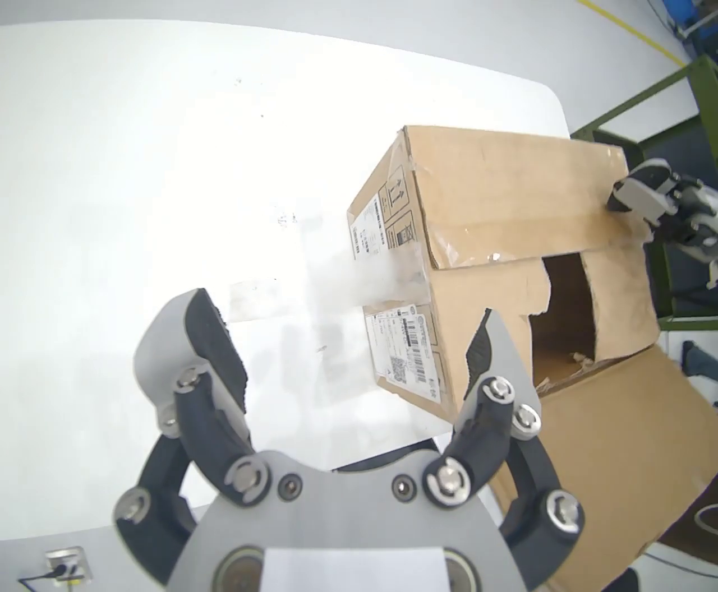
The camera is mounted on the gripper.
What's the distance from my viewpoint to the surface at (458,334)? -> 20.4 cm
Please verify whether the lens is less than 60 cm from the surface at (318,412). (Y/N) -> Y
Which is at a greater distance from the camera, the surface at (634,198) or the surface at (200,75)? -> The surface at (200,75)
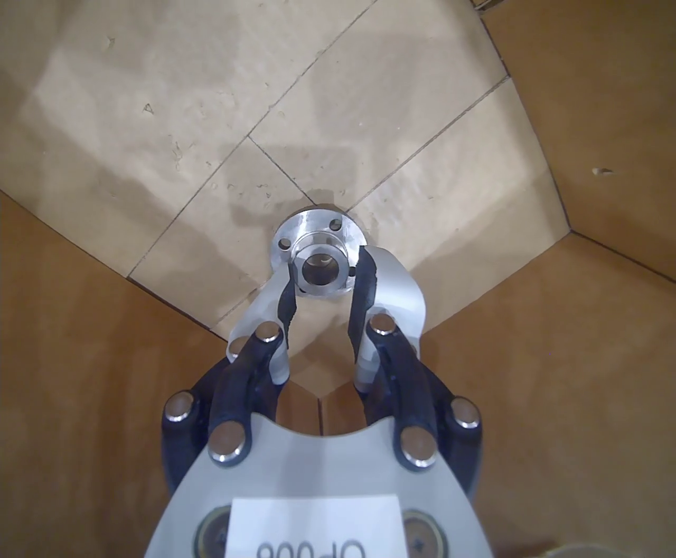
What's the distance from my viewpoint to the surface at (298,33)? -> 9.9 cm
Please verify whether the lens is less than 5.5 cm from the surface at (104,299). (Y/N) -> N
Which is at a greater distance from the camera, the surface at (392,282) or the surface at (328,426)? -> The surface at (328,426)
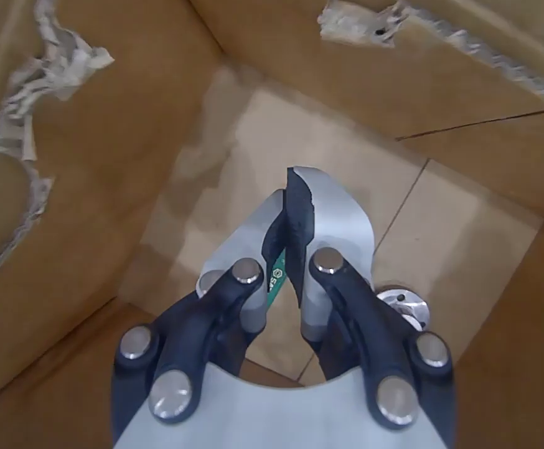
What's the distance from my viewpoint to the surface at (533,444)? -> 17.7 cm
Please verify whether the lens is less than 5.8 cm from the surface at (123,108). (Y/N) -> N
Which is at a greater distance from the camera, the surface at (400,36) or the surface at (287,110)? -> The surface at (287,110)
